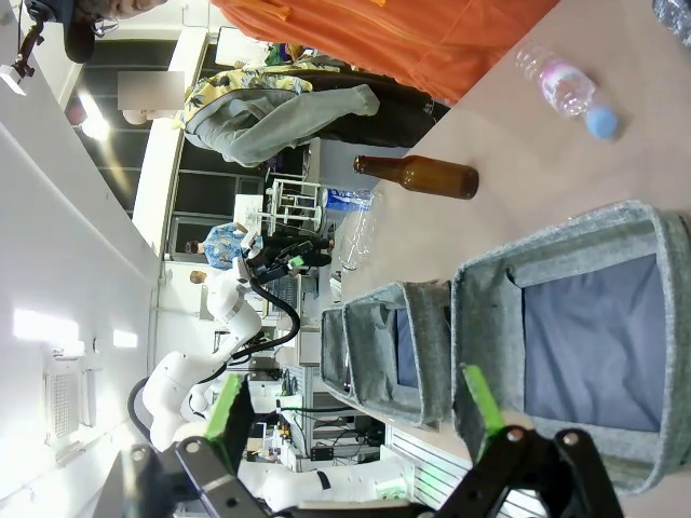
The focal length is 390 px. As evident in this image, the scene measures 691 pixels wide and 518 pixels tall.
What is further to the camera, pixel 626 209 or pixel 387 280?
pixel 387 280

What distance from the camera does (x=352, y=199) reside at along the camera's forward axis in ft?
3.309

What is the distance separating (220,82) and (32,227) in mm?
1869

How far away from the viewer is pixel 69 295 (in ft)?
8.476

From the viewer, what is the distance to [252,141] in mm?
1098

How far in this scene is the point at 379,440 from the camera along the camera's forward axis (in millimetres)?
2582

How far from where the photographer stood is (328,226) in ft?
15.654

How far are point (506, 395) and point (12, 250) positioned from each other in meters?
2.575

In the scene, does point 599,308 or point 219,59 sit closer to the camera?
point 599,308

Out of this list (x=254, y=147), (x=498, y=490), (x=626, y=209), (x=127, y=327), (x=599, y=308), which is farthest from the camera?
(x=127, y=327)

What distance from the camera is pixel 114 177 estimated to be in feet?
17.133

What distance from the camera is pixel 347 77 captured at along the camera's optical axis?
125.9 centimetres

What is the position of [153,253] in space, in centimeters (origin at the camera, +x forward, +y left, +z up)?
(528.7, 285.2, 19.2)

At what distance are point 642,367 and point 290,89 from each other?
123.4cm

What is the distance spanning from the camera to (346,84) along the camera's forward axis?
1.261 meters

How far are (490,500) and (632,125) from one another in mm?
389

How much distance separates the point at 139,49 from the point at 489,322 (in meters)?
7.928

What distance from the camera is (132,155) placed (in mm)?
5401

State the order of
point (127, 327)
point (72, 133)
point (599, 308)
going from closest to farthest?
point (599, 308), point (72, 133), point (127, 327)

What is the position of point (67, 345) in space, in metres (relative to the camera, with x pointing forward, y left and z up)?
(2.495, 2.224, -0.638)

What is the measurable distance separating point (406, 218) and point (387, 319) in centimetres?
21.9

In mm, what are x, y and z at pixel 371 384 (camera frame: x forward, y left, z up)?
(787, -54, -249)
